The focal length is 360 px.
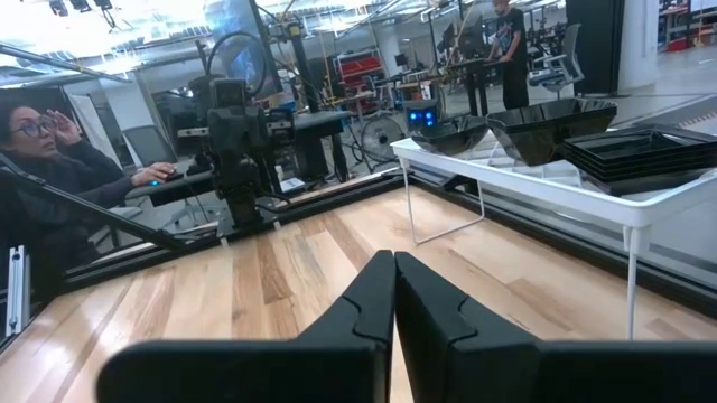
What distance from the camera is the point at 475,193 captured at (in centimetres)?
59.2

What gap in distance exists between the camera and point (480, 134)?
38.4 cm

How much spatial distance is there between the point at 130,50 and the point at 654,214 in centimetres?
398.8

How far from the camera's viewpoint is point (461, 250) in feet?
1.538

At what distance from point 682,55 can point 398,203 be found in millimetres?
5099

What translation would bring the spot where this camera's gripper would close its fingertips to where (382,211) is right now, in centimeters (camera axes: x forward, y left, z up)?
(52.4, -3.1, 0.7)

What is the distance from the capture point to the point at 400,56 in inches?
146.89

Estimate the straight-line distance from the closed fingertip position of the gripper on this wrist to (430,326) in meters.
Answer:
0.041

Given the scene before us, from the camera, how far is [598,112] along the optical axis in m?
0.281

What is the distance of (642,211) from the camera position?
189mm

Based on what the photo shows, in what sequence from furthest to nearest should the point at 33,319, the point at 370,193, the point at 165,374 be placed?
the point at 370,193
the point at 33,319
the point at 165,374

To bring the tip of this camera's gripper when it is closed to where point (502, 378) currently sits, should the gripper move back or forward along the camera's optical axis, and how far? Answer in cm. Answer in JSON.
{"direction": "back", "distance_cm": 6.6}

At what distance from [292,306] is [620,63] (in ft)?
15.603

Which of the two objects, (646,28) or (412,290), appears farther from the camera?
(646,28)

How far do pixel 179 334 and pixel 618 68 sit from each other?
484.7 centimetres

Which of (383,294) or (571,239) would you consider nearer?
(383,294)

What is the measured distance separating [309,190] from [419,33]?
3.459m

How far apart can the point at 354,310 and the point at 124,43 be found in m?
4.044

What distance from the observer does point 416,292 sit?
0.079m

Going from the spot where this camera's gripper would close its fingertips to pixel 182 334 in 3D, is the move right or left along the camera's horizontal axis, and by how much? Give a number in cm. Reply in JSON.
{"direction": "left", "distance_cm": 21.2}

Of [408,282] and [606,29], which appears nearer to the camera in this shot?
[408,282]

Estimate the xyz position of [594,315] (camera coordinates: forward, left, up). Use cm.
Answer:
(32.5, -21.2, -10.0)

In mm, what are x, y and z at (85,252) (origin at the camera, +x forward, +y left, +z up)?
(671, 506, -90)

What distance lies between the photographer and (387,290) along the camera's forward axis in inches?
3.09

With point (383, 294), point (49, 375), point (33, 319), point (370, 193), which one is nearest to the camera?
point (383, 294)

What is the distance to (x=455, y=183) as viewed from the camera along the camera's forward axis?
2.142 ft

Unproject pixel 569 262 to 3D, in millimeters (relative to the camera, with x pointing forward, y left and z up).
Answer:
(402, -234, -65)
